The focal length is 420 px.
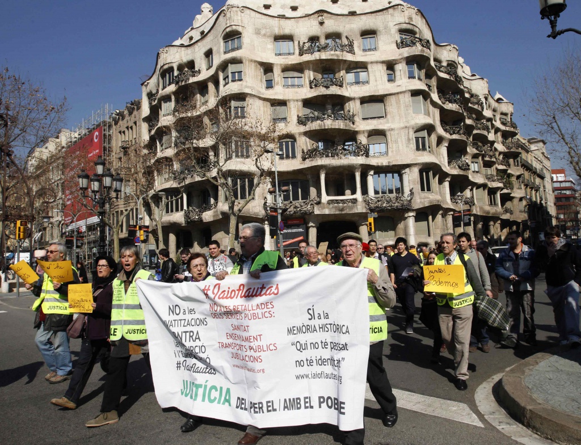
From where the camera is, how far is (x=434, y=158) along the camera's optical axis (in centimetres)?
3350

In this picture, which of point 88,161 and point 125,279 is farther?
point 88,161

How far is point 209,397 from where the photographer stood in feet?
13.7

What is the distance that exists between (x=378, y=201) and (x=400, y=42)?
528 inches

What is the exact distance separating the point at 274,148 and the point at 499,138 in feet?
130

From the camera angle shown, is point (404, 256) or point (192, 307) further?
point (404, 256)

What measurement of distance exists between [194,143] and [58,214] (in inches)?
1602

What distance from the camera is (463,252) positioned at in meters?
6.35

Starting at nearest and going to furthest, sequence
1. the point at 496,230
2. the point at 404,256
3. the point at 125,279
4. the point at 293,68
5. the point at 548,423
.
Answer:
the point at 548,423
the point at 125,279
the point at 404,256
the point at 293,68
the point at 496,230

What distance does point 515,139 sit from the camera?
2421 inches

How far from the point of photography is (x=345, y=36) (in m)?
34.7

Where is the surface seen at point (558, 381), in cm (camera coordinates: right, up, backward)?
(303, -180, -475)

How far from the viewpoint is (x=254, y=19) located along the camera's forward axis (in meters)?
33.9

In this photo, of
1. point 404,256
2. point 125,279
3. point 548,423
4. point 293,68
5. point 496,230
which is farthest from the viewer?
point 496,230

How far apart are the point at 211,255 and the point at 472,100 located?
44.7 metres

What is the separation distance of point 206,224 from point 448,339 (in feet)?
104

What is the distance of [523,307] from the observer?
730 cm

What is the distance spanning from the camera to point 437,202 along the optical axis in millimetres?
33250

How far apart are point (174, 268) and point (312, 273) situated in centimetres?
692

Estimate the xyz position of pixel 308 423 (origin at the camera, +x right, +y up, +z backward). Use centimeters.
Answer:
(16, -178, -372)

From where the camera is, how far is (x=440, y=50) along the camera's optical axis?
41.4m

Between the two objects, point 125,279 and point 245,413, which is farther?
point 125,279

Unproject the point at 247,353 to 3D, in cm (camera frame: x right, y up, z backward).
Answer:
(-42, -126, -403)
